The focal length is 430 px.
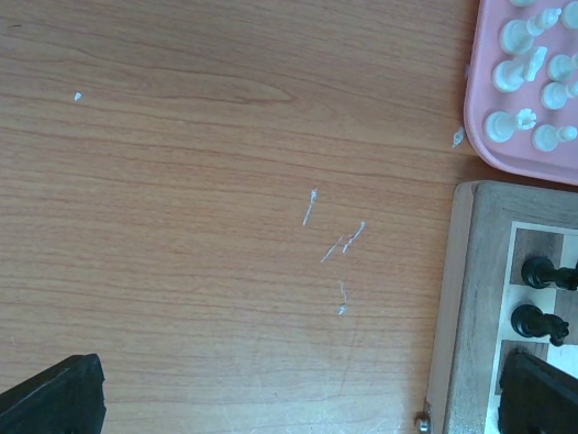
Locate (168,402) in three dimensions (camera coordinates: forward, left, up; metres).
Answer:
(0.224, 0.063, -0.098)

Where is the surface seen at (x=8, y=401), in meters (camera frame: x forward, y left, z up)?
(0.069, 0.046, -0.030)

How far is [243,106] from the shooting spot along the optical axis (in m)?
0.229

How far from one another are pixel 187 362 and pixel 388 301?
11.5 centimetres

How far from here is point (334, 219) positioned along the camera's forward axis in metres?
0.237

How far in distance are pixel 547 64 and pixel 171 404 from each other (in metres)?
0.288

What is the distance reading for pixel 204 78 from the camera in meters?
0.225

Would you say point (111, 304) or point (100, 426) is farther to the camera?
point (111, 304)

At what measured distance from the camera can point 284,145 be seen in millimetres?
232

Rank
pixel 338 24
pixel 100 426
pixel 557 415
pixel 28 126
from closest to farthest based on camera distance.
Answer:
pixel 557 415, pixel 100 426, pixel 28 126, pixel 338 24

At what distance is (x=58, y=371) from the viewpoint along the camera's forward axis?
0.266 feet

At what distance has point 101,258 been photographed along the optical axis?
0.716 ft

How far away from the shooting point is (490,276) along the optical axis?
226 millimetres

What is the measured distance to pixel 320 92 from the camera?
0.771 feet

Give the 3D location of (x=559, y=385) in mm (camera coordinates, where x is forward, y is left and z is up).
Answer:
(73, -48, -30)

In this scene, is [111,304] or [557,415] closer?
[557,415]

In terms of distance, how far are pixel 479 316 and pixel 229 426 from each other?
14.7cm

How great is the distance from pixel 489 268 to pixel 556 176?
0.070 m

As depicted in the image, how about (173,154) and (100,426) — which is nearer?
(100,426)

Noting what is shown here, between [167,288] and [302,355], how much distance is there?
8.2 centimetres

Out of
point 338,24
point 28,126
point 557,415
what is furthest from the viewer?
point 338,24

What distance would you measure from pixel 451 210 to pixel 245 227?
4.69 inches

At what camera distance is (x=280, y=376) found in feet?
0.766
